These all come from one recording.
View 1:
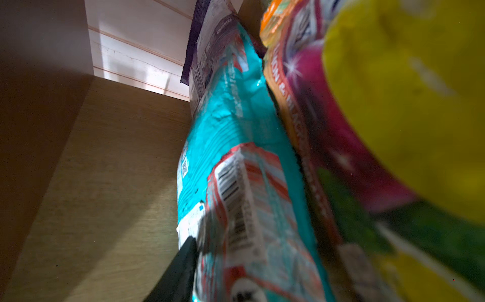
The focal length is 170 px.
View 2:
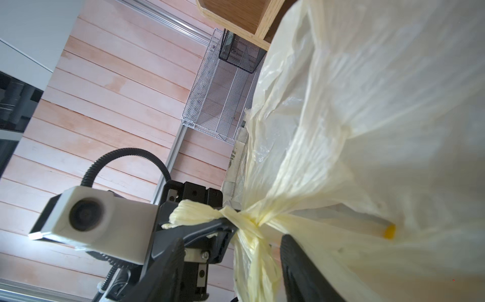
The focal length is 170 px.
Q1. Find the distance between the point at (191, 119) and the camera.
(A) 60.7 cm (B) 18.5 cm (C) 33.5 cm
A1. (A)

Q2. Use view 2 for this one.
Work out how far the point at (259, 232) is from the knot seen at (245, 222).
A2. 1.0 cm

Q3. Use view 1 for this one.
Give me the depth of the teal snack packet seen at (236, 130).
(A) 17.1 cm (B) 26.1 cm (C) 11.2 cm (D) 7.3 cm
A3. (D)

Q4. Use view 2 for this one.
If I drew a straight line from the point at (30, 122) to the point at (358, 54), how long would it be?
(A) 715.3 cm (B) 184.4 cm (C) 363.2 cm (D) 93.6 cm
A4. (D)

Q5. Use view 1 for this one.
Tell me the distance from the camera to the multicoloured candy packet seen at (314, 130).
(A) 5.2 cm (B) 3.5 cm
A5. (A)

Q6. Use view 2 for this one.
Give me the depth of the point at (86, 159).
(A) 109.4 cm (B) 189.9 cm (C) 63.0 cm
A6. (C)

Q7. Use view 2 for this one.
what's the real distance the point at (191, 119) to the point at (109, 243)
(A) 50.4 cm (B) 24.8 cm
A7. (A)

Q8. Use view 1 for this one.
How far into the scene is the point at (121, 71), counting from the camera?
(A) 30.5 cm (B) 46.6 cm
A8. (A)

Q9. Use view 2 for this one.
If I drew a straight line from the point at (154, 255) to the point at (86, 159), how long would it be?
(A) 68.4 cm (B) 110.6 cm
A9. (A)

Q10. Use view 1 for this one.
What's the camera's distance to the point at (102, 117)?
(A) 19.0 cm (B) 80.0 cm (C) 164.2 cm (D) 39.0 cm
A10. (A)

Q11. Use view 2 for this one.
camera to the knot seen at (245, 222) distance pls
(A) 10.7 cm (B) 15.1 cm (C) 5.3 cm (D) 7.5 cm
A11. (A)

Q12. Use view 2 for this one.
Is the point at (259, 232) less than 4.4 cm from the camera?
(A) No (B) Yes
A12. (A)

